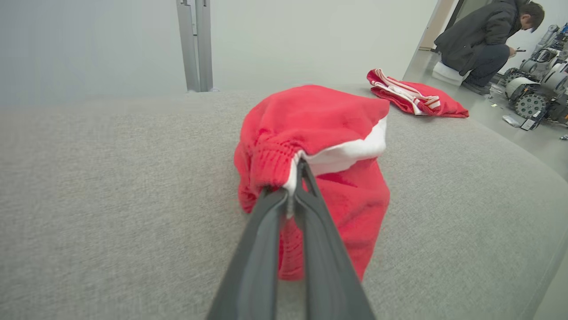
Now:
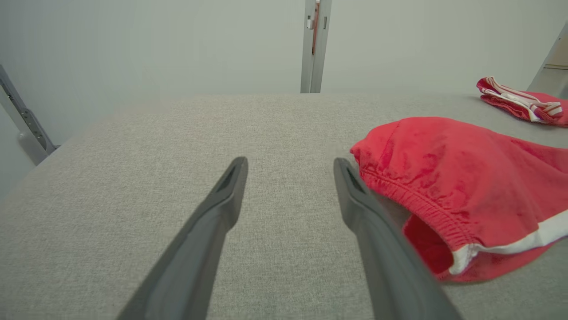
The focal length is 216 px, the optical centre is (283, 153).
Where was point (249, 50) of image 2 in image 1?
[99, 29]
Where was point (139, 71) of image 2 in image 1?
out of view
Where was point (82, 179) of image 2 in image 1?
out of view
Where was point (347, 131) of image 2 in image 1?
[224, 158]
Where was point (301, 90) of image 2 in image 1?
[188, 82]
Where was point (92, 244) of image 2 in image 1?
out of view
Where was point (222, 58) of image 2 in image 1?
[58, 42]
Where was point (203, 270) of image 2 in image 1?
on the gripper
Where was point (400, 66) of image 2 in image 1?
[297, 53]
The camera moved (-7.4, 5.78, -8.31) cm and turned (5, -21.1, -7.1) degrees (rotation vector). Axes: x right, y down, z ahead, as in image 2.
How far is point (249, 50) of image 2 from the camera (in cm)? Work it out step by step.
In image 1: (99, 29)
Lens distortion: too large to triangulate
Depth ≈ 69.0 cm
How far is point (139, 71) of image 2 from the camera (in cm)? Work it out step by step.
In image 1: out of view, so can't triangulate
Depth ≈ 68.7 cm
